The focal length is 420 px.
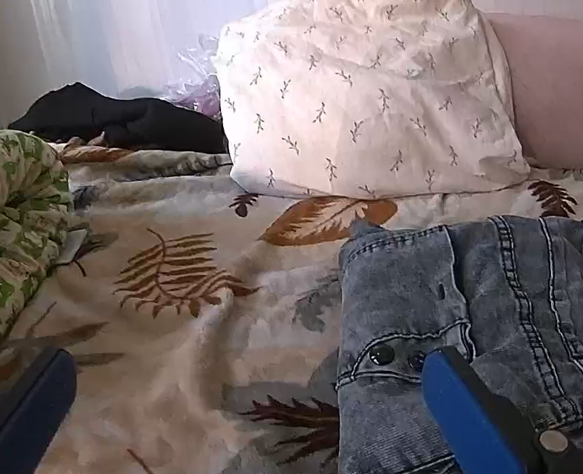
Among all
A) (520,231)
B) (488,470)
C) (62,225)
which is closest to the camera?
(488,470)

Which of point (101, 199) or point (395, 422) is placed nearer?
point (395, 422)

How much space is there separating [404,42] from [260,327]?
1.307 ft

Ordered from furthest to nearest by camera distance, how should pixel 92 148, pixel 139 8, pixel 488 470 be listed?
pixel 139 8, pixel 92 148, pixel 488 470

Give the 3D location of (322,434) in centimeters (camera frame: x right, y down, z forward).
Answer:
(2.1, 12.0, 23.5)

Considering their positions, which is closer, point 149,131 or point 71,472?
point 71,472

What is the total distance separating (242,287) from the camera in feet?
1.193

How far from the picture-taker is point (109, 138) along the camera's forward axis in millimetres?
574

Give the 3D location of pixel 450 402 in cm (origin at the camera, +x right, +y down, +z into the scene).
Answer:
(4.1, 4.2, 9.5)

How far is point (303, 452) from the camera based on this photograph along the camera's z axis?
0.223m

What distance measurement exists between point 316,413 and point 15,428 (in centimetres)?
21.0

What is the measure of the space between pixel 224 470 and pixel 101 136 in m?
0.532

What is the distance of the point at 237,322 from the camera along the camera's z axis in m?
0.328

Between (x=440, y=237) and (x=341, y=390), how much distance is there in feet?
0.412

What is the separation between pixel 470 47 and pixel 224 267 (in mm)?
432

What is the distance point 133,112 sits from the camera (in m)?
0.586

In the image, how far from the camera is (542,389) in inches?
7.20

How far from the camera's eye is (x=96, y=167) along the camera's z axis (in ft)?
1.801

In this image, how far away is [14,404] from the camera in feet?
0.232

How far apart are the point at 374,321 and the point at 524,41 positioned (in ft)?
1.772

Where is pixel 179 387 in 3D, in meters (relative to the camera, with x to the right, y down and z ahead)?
(-0.073, 0.102, 0.260)

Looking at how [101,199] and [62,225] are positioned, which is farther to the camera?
[101,199]

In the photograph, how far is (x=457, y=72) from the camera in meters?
0.479
